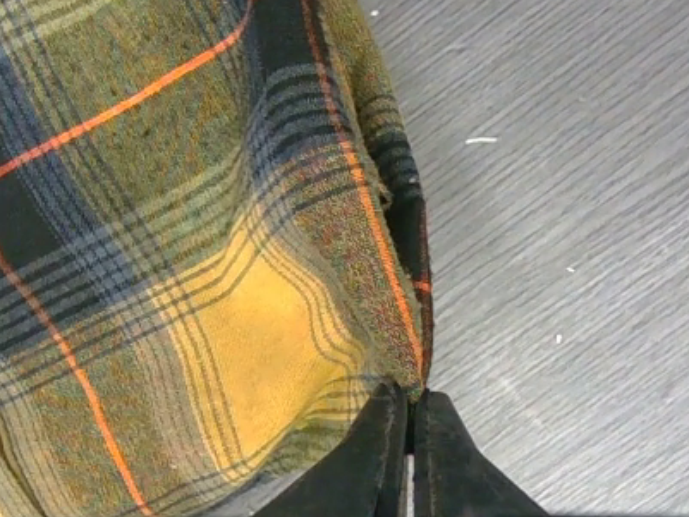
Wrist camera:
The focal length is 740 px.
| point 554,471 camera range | 249 mm |
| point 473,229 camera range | 241 mm |
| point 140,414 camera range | 243 mm |
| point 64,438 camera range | 247 mm |
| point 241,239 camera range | 228 mm |
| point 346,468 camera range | 99 mm |
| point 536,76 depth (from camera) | 235 mm |
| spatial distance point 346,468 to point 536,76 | 171 mm |
